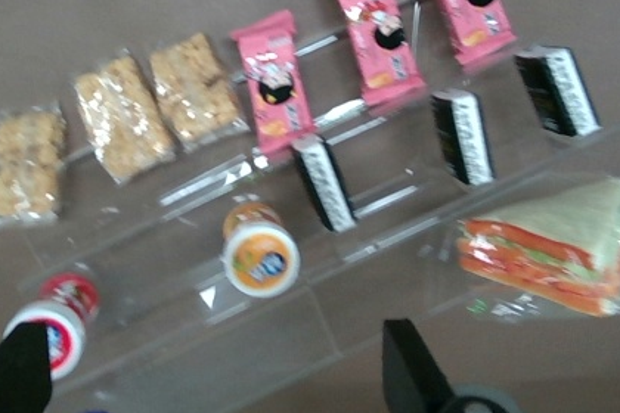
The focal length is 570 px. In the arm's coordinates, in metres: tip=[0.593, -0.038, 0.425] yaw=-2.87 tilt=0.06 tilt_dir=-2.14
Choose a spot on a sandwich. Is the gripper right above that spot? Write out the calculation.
Sandwich: pixel (567, 247)
Spot straight below the gripper: (230, 147)
Offset right in the image ≈ 0.220 m
Offset up in the image ≈ -0.047 m
Image right, in the arm's axes = (cos(yaw), sin(yaw)) = (cos(-2.87), sin(-2.87)) = (-0.963, -0.268)
Image up, in the arm's axes = (-sin(yaw), cos(yaw)) = (0.268, -0.963)
Move = offset right · image right + offset up · image up = 0.220 · (-0.963, -0.268) + (-0.047) · (0.268, -0.963) = (-0.224, -0.014) m
Target = tip + move = (0.593, -0.038) + (-0.224, -0.014) = (0.369, -0.052) m
Distance to move = √((-0.224)² + (-0.014)²) = 0.224 m
Lined up (within 0.02 m)? 0.224 ≥ 0.02, so no
